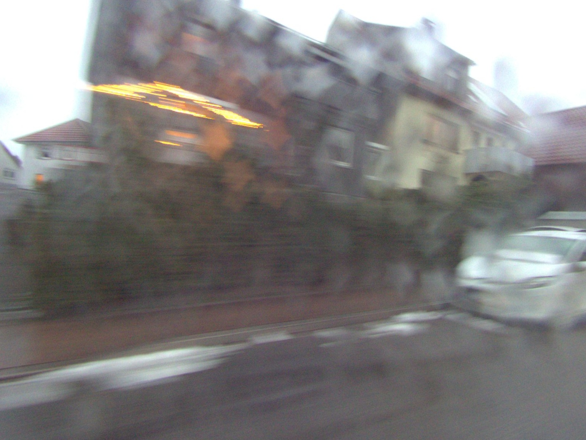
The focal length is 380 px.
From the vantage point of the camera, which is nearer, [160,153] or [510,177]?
[160,153]

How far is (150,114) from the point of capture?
6082mm

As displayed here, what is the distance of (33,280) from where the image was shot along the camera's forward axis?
15.6ft

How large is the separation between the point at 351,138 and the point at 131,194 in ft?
28.1

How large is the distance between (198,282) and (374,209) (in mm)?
4132

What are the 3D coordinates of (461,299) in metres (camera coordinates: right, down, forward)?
(2.74, 1.24, 6.14)

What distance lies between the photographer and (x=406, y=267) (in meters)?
8.92

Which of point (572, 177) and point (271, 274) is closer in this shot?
point (271, 274)

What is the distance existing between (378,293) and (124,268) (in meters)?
4.84

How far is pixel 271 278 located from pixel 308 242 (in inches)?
38.1

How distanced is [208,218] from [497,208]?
28.2 ft

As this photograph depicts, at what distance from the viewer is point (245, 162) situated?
6.91 m

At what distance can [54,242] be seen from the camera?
4.82 m

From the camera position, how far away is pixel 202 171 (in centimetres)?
649

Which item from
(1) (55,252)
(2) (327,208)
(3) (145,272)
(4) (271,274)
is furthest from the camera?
(2) (327,208)

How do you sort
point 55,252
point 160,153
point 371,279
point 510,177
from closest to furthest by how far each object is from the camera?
point 55,252, point 160,153, point 371,279, point 510,177

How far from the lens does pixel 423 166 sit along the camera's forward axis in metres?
17.6

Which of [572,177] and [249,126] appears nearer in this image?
[249,126]

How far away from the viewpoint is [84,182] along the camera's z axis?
18.1 ft

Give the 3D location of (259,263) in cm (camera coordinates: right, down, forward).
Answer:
(-60, 72, 657)

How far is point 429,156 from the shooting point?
17614 mm

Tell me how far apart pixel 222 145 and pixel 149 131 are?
4.11 ft

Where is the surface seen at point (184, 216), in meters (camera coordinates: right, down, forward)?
(-1.73, -0.05, 5.94)
